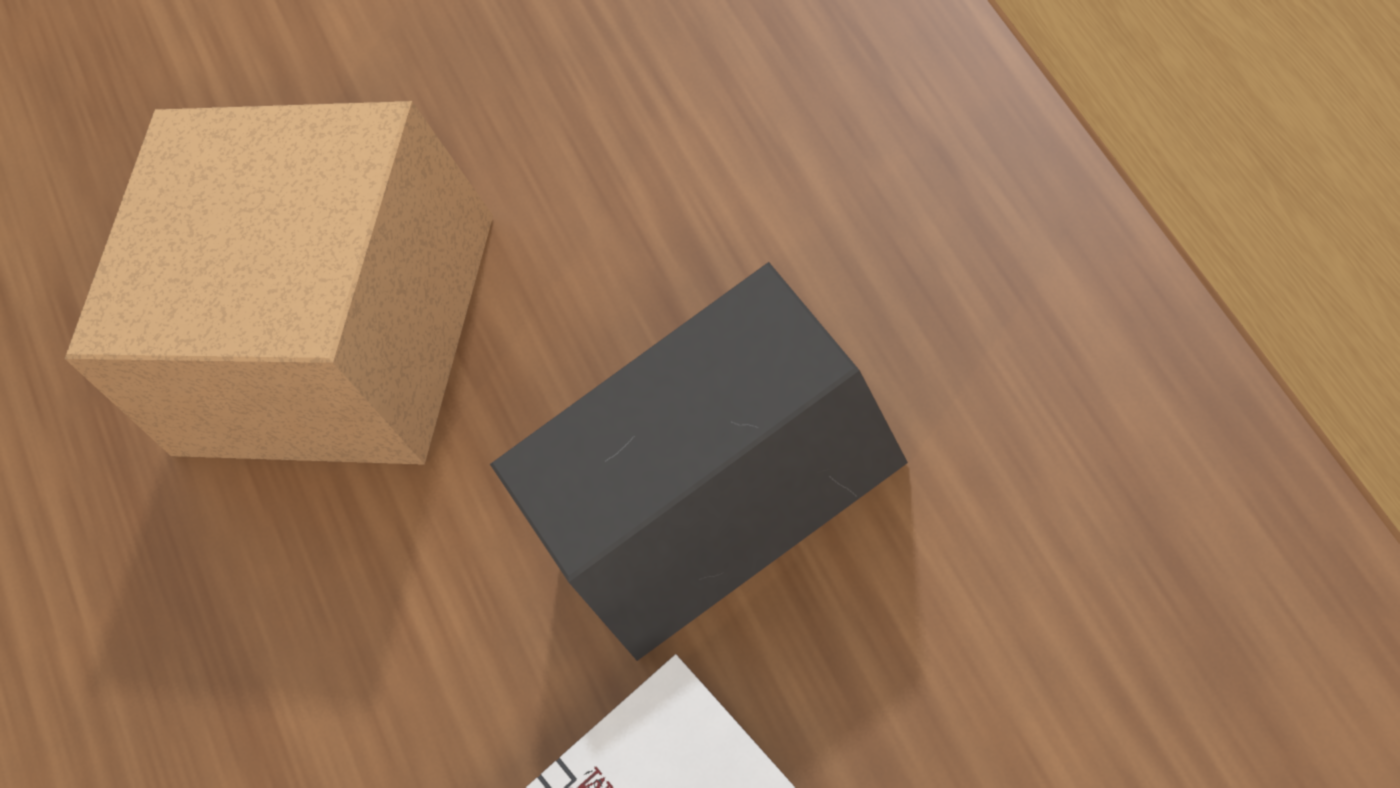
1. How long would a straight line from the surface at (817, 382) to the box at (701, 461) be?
around 2.9 cm
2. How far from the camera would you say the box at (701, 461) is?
around 47.5 cm
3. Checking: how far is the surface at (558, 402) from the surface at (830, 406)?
around 9.3 cm
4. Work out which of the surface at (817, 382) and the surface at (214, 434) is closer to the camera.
the surface at (817, 382)
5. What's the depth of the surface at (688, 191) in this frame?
around 56.8 cm
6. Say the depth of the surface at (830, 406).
around 47.8 cm
